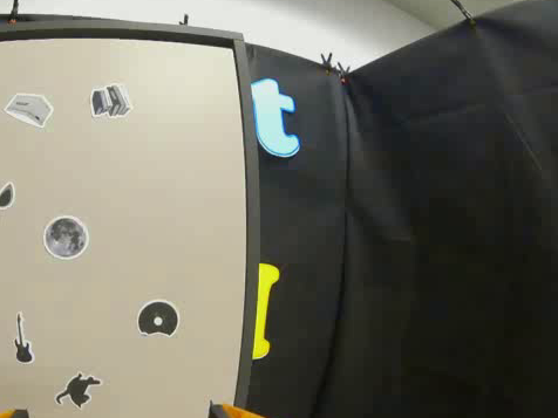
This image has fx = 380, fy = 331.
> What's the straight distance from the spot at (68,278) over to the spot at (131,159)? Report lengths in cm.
15.7 centimeters
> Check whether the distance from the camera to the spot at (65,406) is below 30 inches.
yes
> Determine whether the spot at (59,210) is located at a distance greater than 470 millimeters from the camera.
no
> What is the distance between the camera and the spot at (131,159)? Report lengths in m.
0.377 meters
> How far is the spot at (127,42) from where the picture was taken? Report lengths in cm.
39.2 centimeters
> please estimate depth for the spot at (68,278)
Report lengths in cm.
33.2 centimeters
